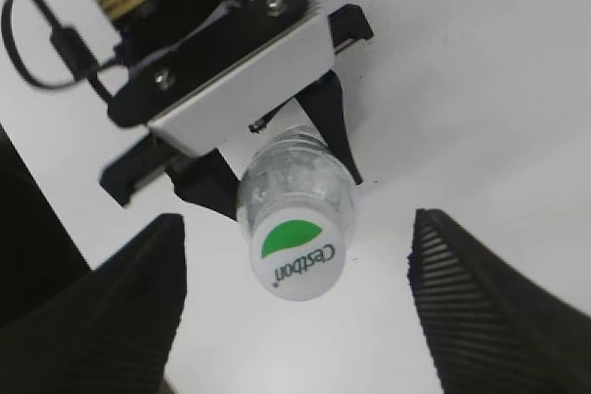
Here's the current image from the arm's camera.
Input: Does the hand's line of travel pass the bottle at pixel 296,204 at a distance of 2cm or less? Return a boolean.
Output: true
Input: Q: how far are the fingertips from the cap at pixel 298,245? (Unit: cm) Roughly is fine. Just the number.
Output: 3
Input: What advance is still needed to bring the fingertips level with the bottle at pixel 296,204? (Unit: cm) Roughly is fine. Just the number.
Output: 3
